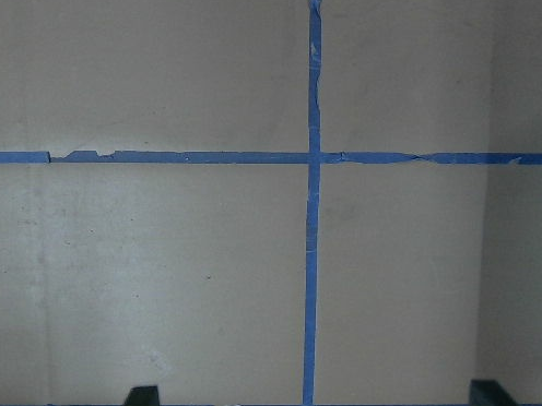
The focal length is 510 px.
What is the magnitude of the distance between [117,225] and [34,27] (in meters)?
0.181

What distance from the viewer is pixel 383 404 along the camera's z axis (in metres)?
0.482

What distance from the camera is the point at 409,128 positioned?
44.6 centimetres

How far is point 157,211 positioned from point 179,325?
4.29 inches

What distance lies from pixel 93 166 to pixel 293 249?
0.629ft

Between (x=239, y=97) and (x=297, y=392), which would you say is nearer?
(x=239, y=97)

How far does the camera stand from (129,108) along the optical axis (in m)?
0.442

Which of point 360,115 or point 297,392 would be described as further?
point 297,392

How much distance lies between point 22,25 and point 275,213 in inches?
10.54

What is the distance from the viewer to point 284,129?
1.461 feet

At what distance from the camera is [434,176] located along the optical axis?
0.452 m

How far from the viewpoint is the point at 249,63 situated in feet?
1.435

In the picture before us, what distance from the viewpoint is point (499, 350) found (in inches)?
18.73

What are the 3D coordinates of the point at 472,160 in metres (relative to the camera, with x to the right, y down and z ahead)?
(0.179, -0.037, 0.451)

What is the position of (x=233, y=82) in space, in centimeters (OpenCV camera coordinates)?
(-3.2, -10.4, 43.9)

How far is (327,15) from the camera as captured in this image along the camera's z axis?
17.03 inches

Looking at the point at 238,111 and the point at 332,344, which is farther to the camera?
the point at 332,344

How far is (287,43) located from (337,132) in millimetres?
87

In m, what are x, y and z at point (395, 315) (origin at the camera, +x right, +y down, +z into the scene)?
(0.115, 0.105, 0.470)

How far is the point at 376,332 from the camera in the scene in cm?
47.2

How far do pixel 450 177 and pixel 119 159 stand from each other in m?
0.293
